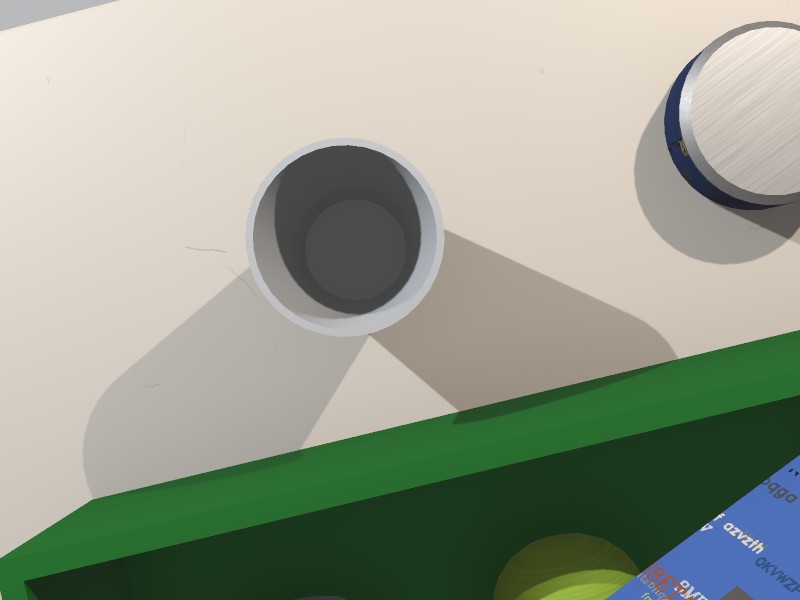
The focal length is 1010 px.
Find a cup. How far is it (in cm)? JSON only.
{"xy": [344, 237], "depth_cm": 49.1}
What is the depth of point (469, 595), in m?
0.49
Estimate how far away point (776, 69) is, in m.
0.46
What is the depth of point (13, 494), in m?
0.49
